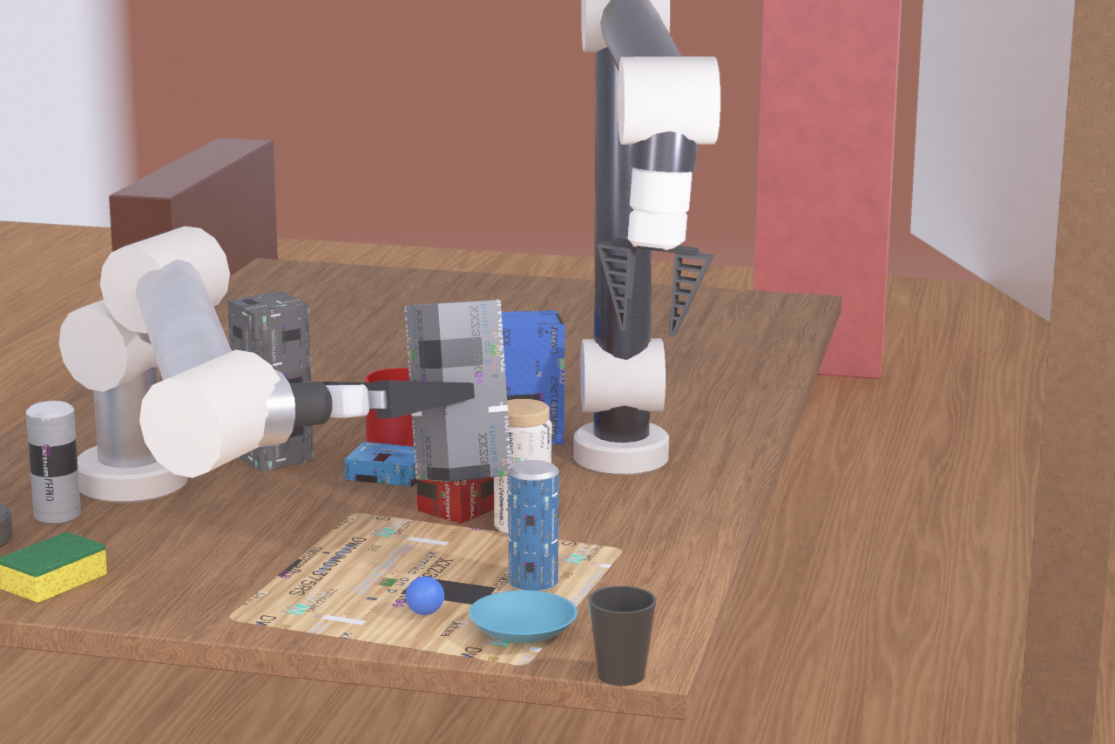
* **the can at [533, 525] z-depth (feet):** 7.4
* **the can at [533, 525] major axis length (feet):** 0.5
